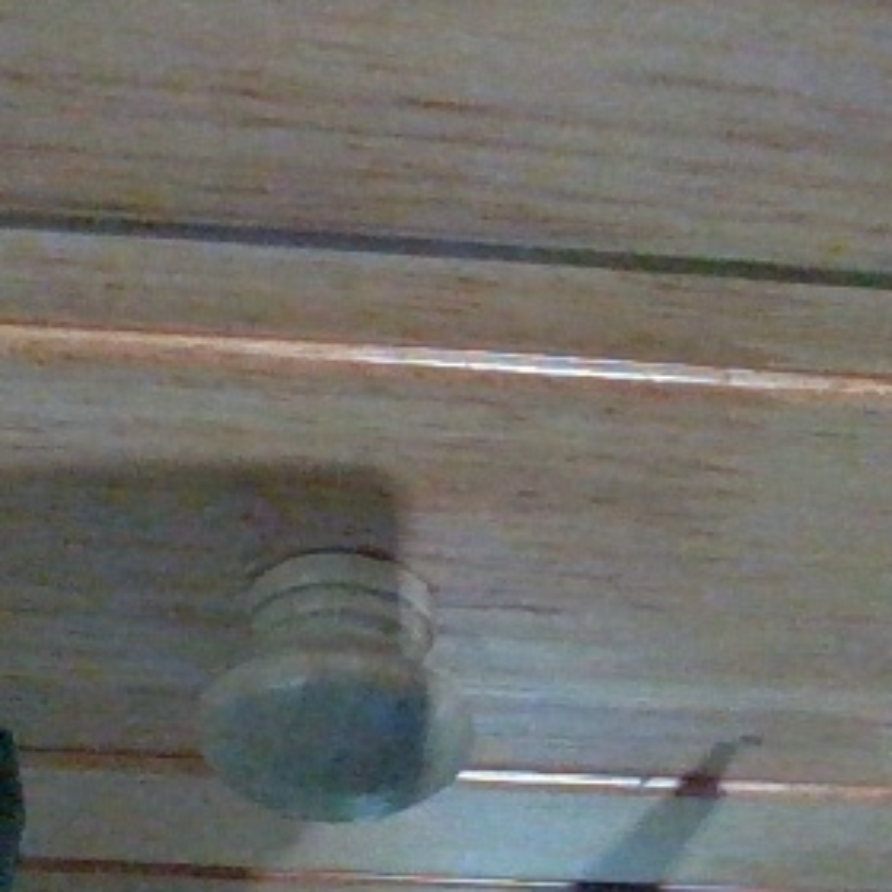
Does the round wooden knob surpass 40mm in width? no
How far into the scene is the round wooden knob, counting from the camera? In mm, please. The depth is 98mm.
